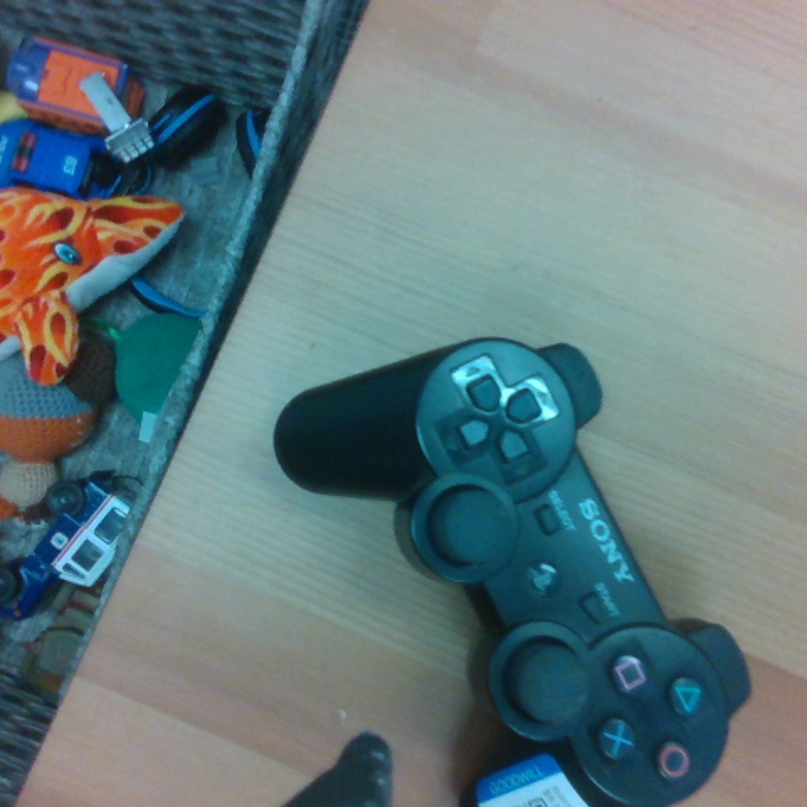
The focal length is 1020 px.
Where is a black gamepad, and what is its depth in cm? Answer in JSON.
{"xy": [458, 432], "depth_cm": 27.6}
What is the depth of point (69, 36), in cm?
74.8
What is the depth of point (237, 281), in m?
0.436
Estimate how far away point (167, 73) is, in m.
0.747
